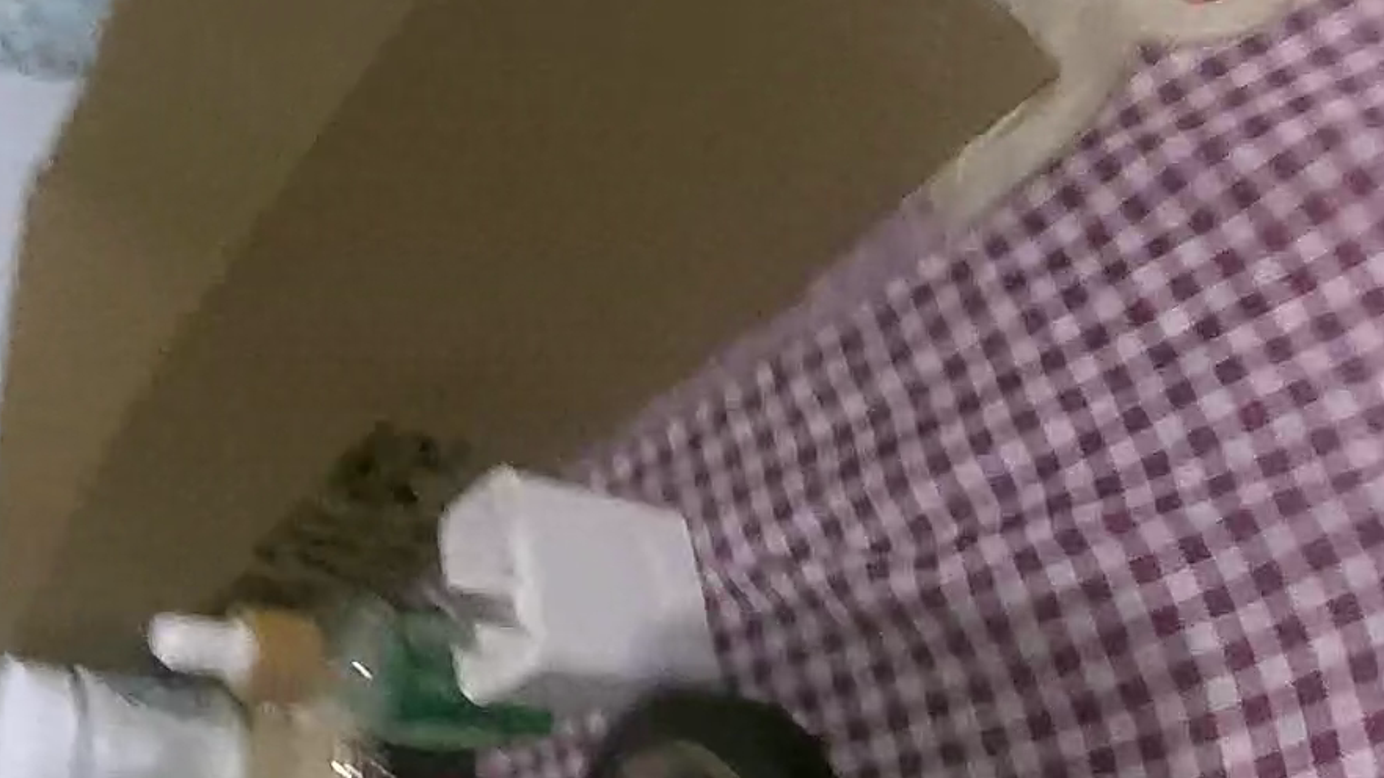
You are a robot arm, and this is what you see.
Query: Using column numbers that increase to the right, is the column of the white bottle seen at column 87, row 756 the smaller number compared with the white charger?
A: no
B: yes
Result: B
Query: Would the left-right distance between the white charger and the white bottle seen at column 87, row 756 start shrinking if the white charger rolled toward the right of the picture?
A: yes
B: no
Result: B
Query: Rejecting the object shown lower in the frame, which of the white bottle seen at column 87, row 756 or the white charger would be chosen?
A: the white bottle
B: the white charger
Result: B
